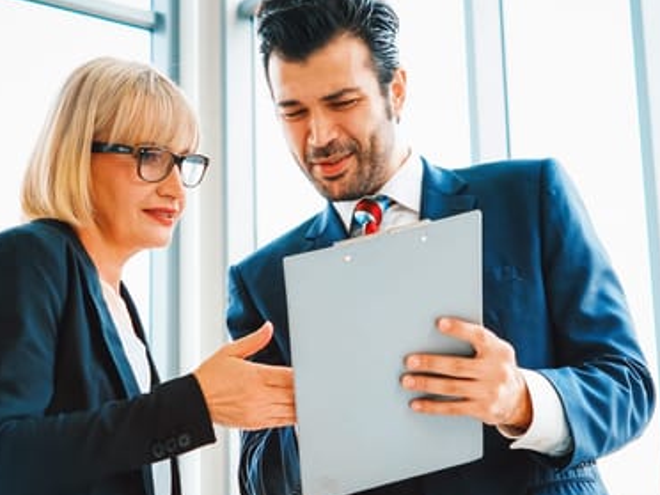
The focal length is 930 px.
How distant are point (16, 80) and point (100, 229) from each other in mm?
2533

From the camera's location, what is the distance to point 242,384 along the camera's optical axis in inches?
51.1

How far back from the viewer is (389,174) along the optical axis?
5.29 ft

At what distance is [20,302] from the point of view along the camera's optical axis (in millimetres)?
1302

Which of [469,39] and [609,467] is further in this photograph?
[469,39]

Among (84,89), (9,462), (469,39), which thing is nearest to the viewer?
(9,462)

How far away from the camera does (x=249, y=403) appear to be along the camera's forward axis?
50.9 inches

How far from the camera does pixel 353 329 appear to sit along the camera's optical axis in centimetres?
119

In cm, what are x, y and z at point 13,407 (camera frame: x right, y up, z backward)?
(-41, -21, -124)

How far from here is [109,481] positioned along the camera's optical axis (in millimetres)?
1332

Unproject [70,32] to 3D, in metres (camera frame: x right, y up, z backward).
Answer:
(-1.12, 0.92, -4.09)

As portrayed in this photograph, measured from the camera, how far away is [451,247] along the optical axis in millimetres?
1147

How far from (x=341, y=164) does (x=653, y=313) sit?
91cm

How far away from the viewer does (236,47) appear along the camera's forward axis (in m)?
4.24

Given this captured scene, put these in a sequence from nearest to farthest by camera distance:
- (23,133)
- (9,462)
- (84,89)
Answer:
(9,462) < (84,89) < (23,133)

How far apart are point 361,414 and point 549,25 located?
170 centimetres

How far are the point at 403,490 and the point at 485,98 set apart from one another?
1.56 meters

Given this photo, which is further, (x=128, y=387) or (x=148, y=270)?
(x=148, y=270)

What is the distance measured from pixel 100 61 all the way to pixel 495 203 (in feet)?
2.39

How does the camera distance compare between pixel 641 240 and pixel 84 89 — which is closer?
pixel 84 89

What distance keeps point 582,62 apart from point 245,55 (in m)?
2.11

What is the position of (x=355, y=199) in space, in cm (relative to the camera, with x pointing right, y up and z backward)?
(4, 8, -159)

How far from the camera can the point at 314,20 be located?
5.39 ft
